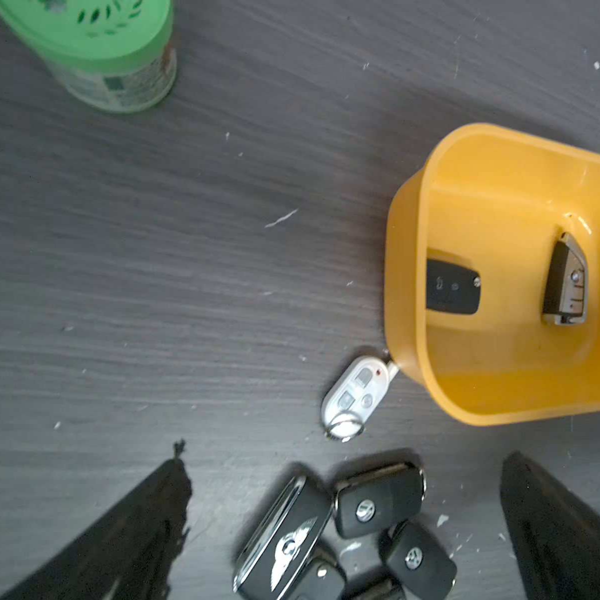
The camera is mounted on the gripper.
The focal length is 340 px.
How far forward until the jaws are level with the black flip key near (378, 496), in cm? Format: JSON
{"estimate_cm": 7.7}
